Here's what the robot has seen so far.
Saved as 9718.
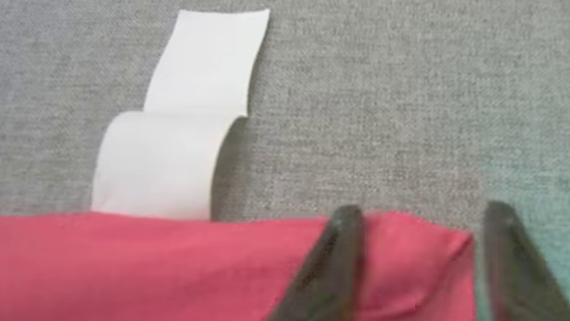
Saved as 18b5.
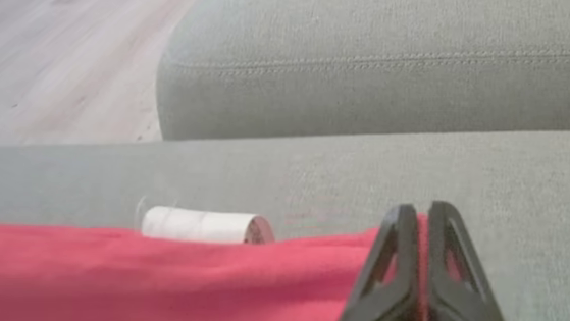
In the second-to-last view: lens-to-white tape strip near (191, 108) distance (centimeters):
13.0
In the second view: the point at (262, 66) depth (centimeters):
49.7
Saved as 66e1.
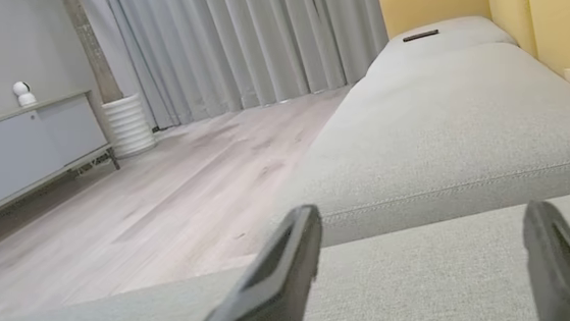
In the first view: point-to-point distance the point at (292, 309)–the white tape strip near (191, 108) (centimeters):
6.3
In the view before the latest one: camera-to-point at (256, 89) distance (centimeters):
50.0
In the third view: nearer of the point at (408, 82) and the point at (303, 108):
point at (408, 82)
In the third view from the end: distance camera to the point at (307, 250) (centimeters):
10.2
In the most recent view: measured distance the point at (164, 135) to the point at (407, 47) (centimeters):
260.6
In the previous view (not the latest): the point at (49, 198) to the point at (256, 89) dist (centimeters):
21.0
